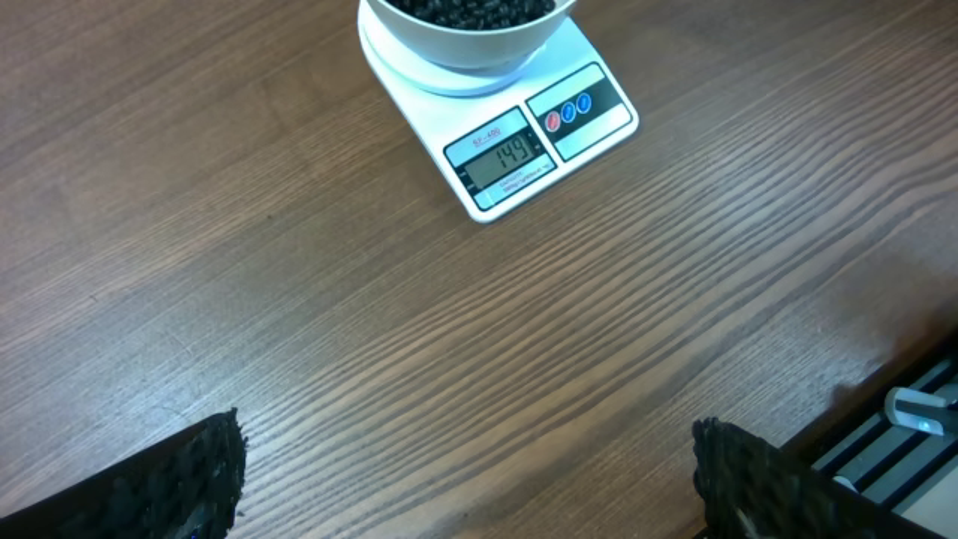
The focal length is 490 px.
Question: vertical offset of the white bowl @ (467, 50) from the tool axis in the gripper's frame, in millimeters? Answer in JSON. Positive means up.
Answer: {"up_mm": 63}

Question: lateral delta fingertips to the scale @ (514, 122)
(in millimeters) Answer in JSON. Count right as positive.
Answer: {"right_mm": 24}

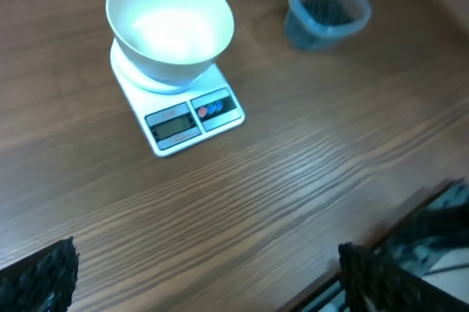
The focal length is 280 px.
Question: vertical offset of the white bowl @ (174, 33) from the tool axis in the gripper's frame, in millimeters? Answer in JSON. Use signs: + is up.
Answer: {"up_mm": 53}

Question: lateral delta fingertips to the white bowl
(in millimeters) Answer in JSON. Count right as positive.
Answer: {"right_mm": -62}

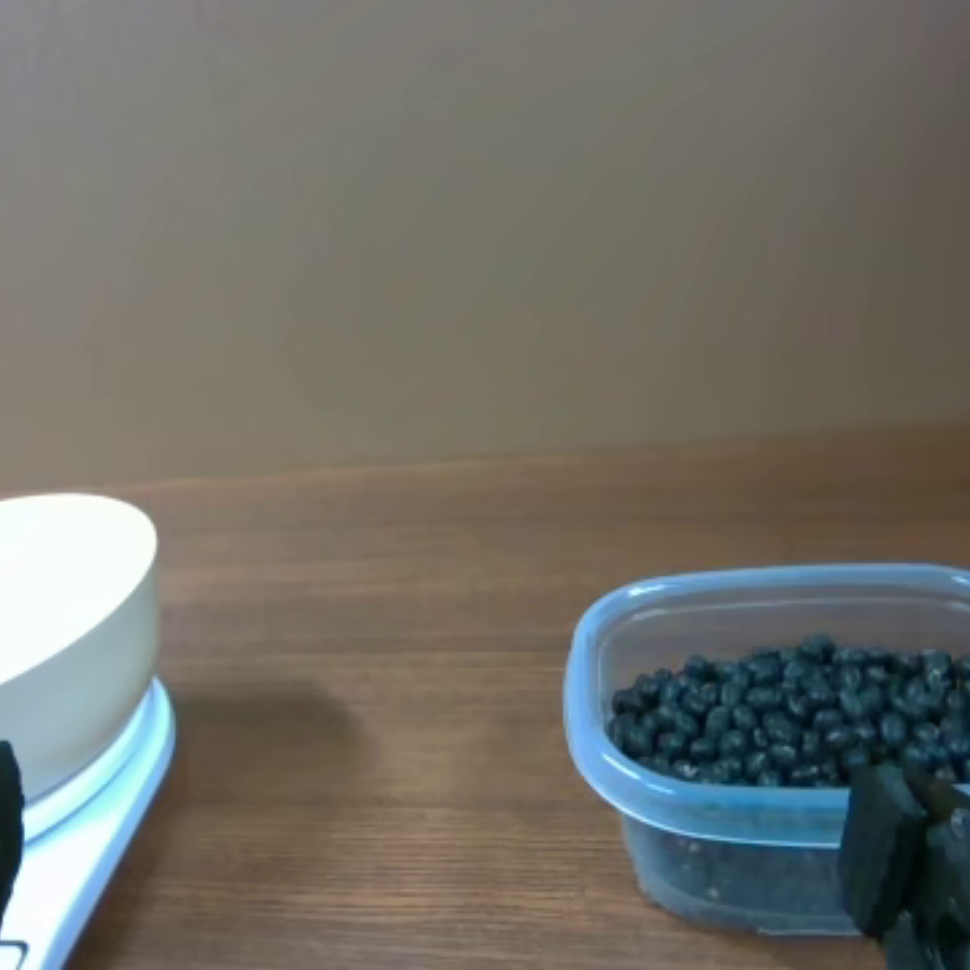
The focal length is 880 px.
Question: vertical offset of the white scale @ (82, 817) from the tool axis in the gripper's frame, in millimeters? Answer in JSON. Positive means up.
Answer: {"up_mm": -178}

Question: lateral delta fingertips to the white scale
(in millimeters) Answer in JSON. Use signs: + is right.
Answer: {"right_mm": -137}

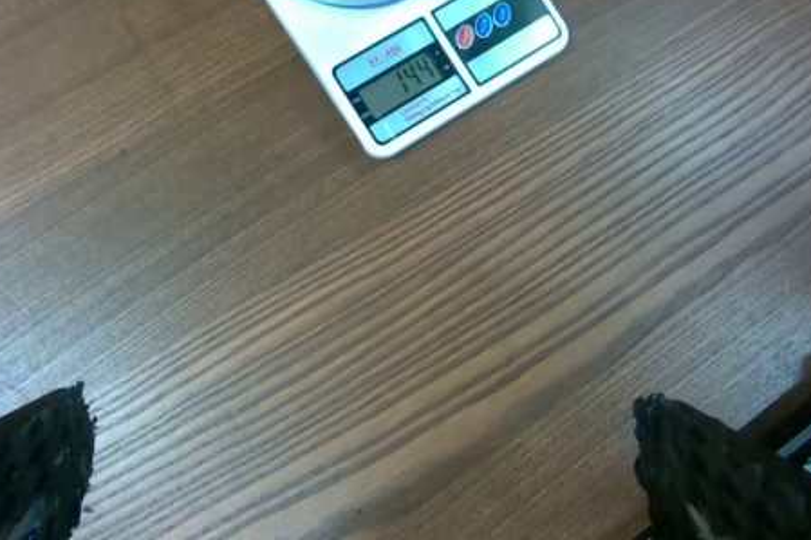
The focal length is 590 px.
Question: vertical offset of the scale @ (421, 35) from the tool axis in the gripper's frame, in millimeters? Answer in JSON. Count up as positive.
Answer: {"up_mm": 15}

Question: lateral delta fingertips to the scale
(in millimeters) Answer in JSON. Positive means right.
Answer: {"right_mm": 26}

